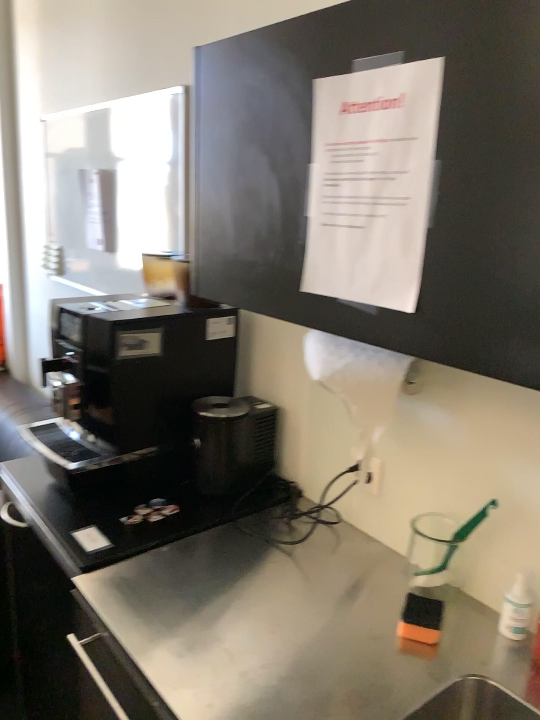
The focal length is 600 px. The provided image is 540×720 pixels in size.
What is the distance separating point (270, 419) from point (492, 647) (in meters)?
0.69

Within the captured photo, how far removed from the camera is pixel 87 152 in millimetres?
2398

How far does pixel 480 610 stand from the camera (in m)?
1.14

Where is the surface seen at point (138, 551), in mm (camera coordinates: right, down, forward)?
(-270, 411, 1240)

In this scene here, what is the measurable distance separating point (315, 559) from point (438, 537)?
10.3 inches

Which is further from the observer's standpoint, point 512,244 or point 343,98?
point 343,98

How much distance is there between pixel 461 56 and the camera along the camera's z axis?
2.18ft

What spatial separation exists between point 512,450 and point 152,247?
4.45ft

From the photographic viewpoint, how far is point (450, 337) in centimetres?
72

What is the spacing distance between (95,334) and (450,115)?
0.95 meters

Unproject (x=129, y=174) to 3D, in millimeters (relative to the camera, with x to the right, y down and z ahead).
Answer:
(-488, -622, 2102)

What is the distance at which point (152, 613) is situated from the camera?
1062 millimetres

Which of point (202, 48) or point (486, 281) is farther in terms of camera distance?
point (202, 48)

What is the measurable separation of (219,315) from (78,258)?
1337 millimetres

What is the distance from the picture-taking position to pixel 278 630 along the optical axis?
1033mm

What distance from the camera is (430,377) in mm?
1136

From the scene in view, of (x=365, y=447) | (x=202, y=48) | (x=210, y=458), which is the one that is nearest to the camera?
(x=202, y=48)

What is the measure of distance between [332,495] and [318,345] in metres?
0.45

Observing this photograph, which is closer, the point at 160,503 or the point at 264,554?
the point at 264,554

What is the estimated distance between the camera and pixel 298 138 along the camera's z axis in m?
0.90

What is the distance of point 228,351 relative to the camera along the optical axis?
1555 millimetres

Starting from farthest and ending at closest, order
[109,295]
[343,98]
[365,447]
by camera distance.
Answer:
[109,295]
[365,447]
[343,98]

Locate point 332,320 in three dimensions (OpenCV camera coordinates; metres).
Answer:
(0.09, -0.05, 0.87)
